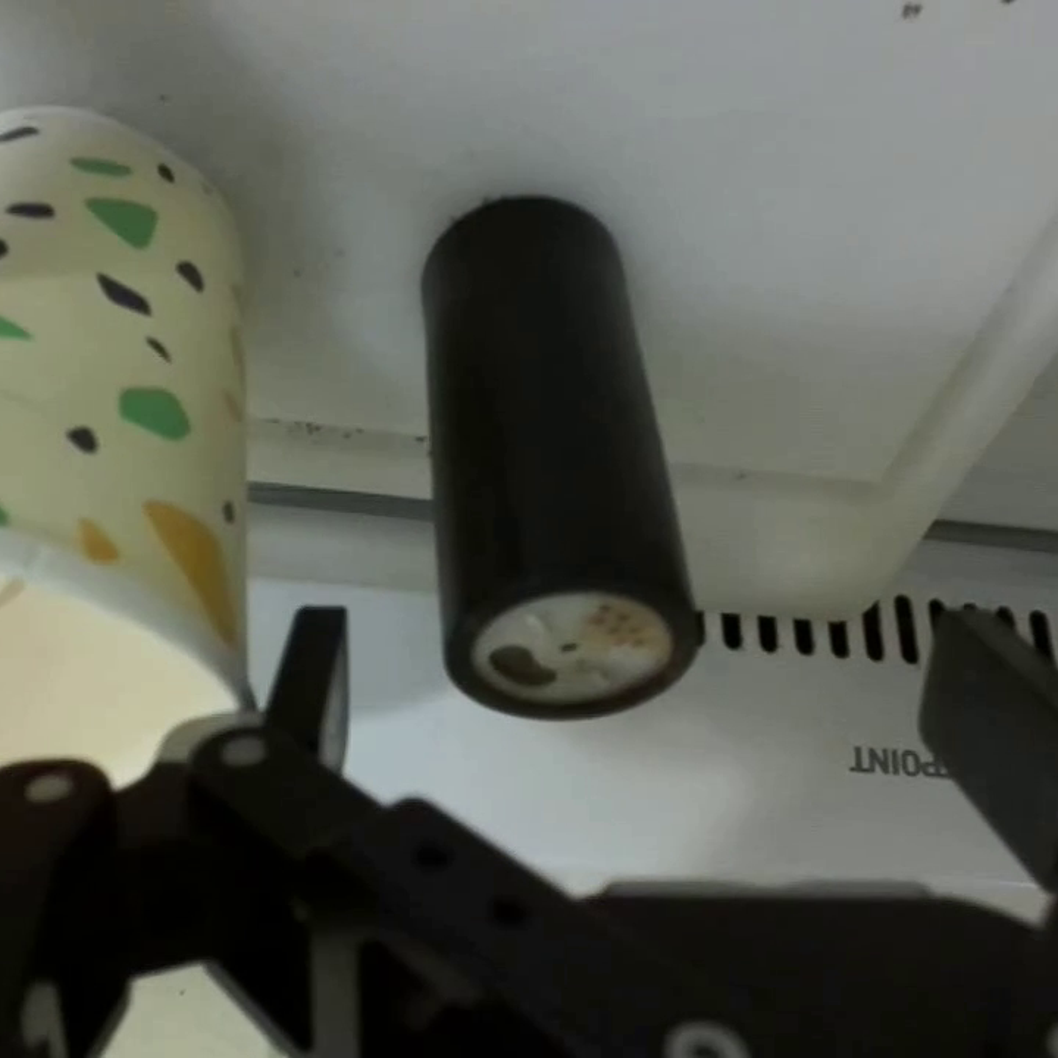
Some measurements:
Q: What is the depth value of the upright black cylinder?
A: roughly 16.7cm
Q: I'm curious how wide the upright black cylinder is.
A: roughly 3.7cm
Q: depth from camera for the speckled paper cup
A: roughly 14.5cm
